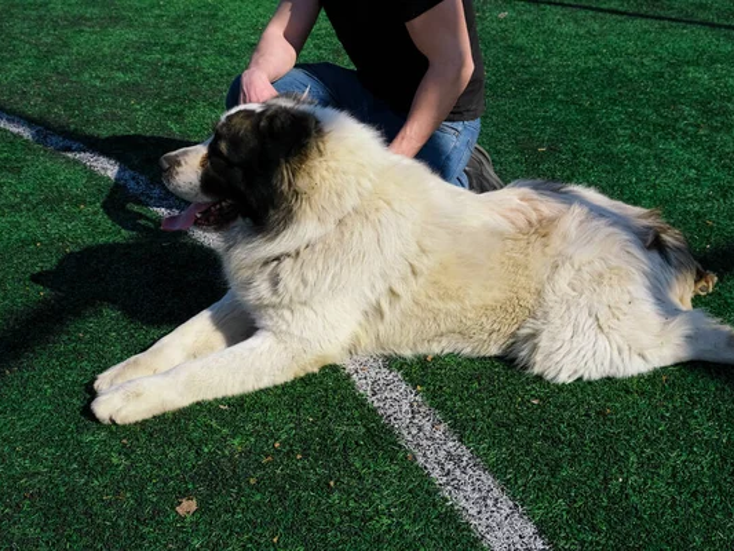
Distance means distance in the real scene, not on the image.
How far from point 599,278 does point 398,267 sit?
918 mm

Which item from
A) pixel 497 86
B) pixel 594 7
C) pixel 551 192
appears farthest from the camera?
pixel 594 7

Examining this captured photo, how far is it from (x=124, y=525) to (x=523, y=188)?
7.93ft

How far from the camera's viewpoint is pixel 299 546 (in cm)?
270

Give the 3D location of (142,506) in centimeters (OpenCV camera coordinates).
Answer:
(-83, 85, 282)

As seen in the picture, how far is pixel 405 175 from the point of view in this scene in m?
3.45

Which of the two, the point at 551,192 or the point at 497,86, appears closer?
the point at 551,192

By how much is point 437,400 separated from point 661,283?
1.18m

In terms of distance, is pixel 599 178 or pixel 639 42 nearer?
pixel 599 178

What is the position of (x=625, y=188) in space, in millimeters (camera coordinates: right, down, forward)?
(1815, -613, 5373)

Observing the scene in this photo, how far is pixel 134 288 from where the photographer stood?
4.13 metres

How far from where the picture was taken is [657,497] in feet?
9.63

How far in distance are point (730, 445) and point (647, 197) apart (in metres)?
2.45

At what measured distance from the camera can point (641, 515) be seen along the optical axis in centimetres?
286

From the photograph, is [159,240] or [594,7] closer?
[159,240]

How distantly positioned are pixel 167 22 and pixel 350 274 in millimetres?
6338

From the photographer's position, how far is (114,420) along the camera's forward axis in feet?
10.4

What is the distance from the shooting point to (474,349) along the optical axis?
12.0 ft

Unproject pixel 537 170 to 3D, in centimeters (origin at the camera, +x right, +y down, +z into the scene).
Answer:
(123, -76, 553)

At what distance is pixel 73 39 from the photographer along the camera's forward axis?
7.93m

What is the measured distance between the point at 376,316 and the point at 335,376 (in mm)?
349

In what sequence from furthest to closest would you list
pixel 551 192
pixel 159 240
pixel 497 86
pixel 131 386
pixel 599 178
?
pixel 497 86 > pixel 599 178 > pixel 159 240 > pixel 551 192 > pixel 131 386

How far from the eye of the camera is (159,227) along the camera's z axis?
477 cm
